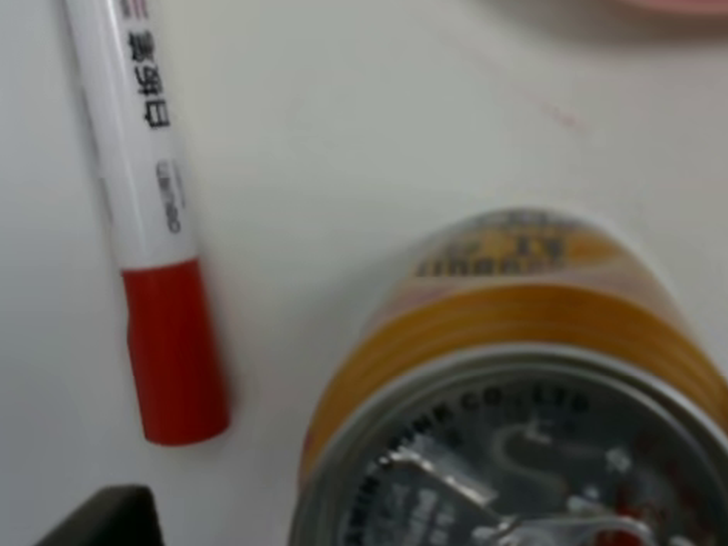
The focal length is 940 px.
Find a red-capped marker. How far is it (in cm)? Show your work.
Pixel: (138, 177)
Edge pixels: (100, 166), (177, 151)
Size in the image = sqrt((177 - 100)**2 + (166 - 151)**2) = 78 px
Real size ~ 1.6 cm
Distance = focal length * real size / size in the image = 940 * 1.6 / 78 = 19.3 cm
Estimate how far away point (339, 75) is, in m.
0.205
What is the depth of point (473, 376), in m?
0.120
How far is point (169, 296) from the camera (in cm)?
20.5
